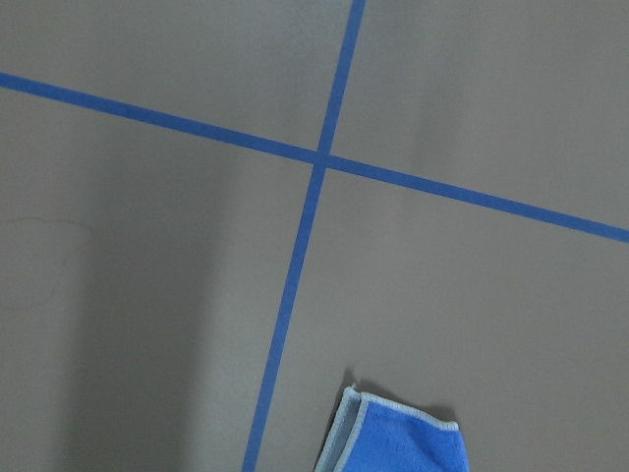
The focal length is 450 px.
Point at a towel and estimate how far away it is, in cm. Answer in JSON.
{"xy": [378, 435], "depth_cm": 34.6}
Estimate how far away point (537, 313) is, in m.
0.370
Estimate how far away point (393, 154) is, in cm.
35.6
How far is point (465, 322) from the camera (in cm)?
36.5
